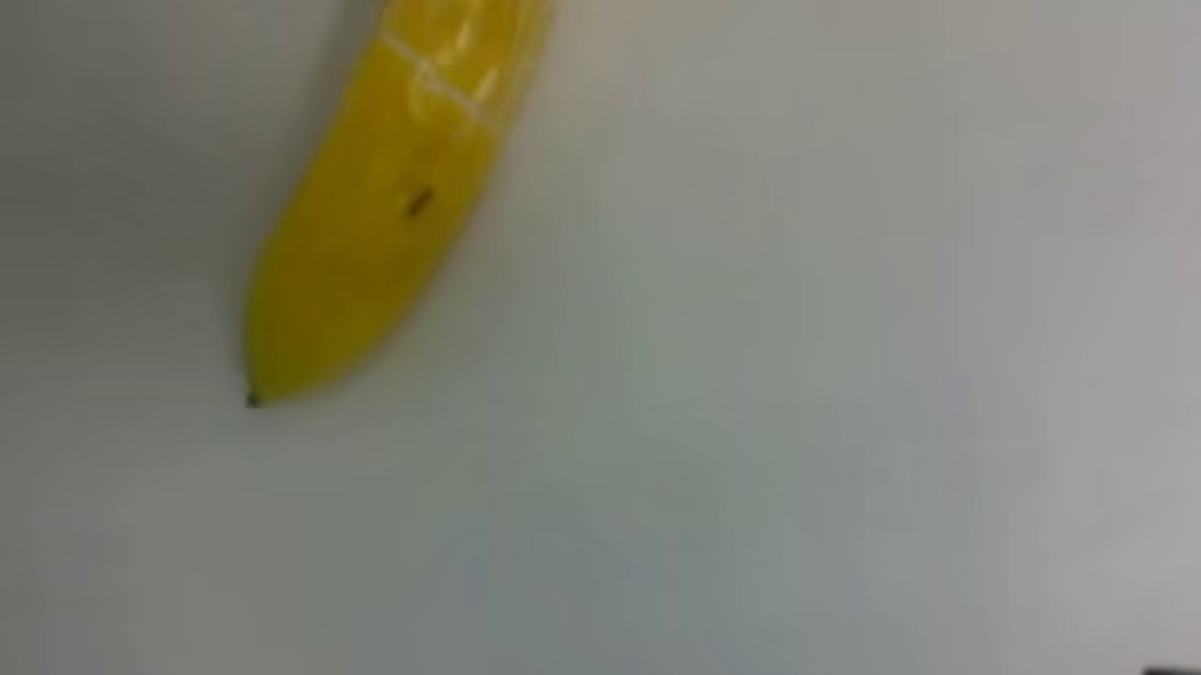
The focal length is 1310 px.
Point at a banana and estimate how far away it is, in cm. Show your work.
Location: (381, 207)
Edges: (324, 142), (468, 213)
Apparent size = sqrt((468 - 324)^2 + (213 - 142)^2) = 161 px
Actual size: about 3.2 cm
Distance = focal length * actual size / apparent size = 1310 * 3.2 / 161 = 26.0 cm
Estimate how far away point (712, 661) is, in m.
0.316
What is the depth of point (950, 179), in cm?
29.6
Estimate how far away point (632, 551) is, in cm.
31.1
